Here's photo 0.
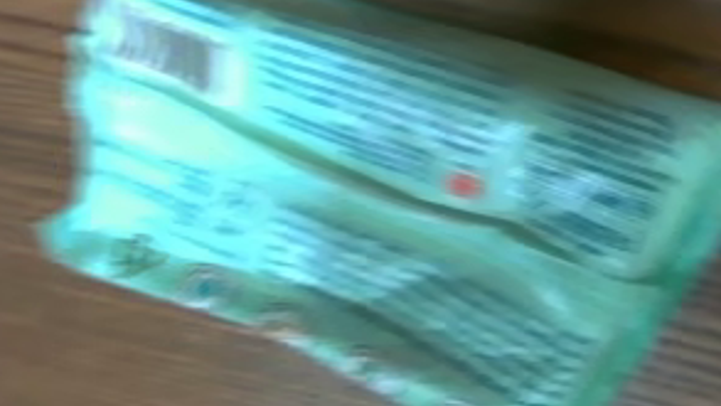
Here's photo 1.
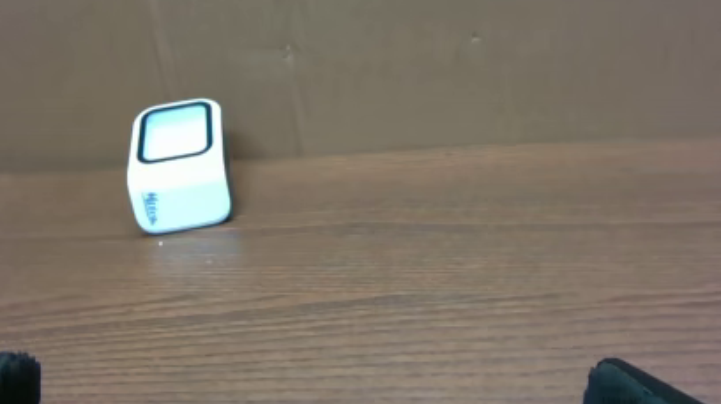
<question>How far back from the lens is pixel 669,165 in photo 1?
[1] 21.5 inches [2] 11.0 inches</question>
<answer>1</answer>
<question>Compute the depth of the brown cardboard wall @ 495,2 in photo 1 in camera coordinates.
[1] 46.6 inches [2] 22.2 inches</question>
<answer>2</answer>
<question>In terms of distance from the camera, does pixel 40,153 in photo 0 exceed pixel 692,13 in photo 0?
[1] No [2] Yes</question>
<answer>2</answer>
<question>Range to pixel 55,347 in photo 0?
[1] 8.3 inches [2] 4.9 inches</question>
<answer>1</answer>
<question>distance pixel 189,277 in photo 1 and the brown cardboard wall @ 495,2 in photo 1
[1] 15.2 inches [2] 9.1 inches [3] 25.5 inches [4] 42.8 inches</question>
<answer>1</answer>
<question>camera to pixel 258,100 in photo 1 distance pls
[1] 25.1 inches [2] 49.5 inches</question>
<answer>1</answer>
